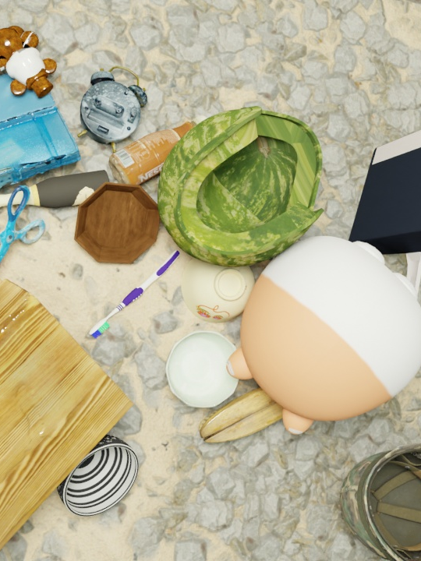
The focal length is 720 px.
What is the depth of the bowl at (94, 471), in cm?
103.5
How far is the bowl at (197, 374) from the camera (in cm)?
109.4
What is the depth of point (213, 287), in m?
1.06
